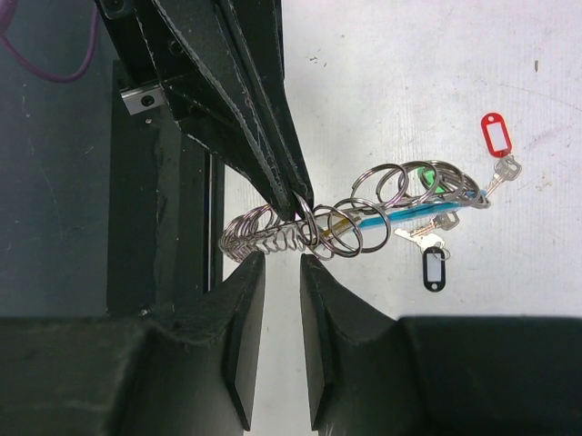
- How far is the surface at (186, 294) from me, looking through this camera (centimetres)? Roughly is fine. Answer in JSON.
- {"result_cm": 44}
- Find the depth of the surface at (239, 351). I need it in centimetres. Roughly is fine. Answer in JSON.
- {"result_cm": 7}
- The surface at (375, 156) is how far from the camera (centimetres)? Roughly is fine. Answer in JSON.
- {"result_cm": 40}
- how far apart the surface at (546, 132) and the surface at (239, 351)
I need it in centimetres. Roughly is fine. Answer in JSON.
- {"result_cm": 42}
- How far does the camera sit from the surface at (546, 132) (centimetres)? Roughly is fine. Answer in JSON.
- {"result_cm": 37}
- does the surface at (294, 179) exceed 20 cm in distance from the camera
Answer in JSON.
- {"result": false}
